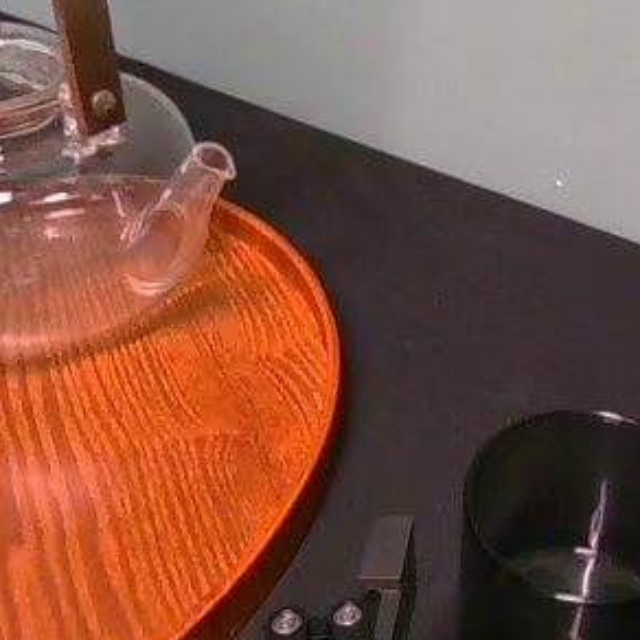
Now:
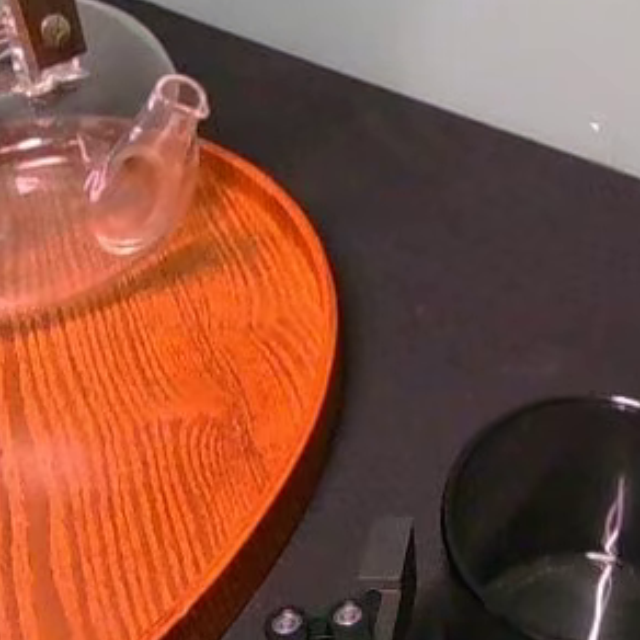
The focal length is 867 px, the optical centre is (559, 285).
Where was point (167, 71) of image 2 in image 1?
[187, 134]
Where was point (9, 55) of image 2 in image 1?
[57, 123]
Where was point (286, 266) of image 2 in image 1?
[288, 306]
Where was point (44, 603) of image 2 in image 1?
[99, 591]
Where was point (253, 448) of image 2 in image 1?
[269, 461]
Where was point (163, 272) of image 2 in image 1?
[179, 312]
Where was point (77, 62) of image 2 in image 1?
[117, 129]
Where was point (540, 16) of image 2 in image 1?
[510, 85]
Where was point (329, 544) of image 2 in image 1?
[340, 541]
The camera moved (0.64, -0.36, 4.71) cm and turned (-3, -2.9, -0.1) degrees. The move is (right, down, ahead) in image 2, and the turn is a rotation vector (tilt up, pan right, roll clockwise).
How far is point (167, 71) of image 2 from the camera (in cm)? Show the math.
Match in image 1: (187, 134)
Lens distortion: small
With the camera's turn undone = (187, 134) rotated by (3, 2.9, 0.1) degrees = (235, 90)
Disparity in x = 235 - 167 = 68 px
Pixels from centre = 235 - 559 = -324 px
Depth = (focal length · move right - pixels from centre · move ahead) / disparity = (867 · 0.64 - (-324) · 4.71) / 68 = (554.88 - (-1526.04)) / 68 = 2080.92 / 68 = 30.6 cm
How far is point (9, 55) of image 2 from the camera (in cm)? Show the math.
Match in image 1: (57, 123)
Lens distortion: too large to triangulate
Depth ≈ 25.8 cm
